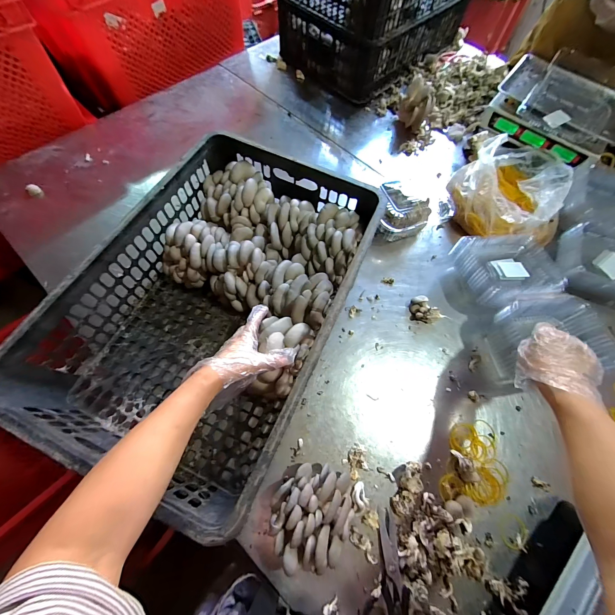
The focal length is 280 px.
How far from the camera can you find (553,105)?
2.415ft

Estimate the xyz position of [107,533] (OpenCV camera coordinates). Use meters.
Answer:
(-0.175, 0.198, 0.243)

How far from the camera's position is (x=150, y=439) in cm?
30.1

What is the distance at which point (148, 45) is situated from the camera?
32.04 inches

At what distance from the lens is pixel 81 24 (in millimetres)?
683

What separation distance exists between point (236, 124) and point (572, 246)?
0.91 metres

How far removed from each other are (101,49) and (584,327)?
132.7 cm

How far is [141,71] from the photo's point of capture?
0.84 m

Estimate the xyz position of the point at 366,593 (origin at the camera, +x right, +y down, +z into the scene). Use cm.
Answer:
(8.9, 42.9, 41.7)

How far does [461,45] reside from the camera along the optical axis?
1017mm

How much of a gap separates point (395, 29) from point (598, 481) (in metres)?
1.05

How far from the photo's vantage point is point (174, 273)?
21.78 inches

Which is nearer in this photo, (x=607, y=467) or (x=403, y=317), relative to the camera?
(x=607, y=467)

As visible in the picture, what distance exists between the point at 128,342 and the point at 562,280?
881 mm

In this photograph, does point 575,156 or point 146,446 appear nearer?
point 146,446

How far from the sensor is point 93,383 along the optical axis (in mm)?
502

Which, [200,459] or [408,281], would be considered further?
[408,281]

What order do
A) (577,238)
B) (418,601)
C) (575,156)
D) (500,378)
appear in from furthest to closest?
(575,156)
(577,238)
(500,378)
(418,601)

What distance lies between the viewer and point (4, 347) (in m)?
0.38

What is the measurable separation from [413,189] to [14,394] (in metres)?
0.88

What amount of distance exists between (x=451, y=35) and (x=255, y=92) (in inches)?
30.19

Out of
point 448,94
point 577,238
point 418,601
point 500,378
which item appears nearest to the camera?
point 418,601

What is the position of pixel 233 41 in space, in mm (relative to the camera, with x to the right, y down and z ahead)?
(-257, -930, 971)
